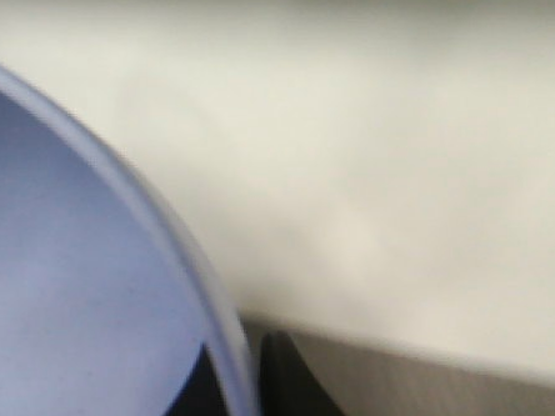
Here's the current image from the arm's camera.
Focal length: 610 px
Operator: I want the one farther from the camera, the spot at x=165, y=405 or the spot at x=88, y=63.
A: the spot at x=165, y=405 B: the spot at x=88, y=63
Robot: B
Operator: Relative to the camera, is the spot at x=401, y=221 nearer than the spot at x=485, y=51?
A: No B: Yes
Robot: A
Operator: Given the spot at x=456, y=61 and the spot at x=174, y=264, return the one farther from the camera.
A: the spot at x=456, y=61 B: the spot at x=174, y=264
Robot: A
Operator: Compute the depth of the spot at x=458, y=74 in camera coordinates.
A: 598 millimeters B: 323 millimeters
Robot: B
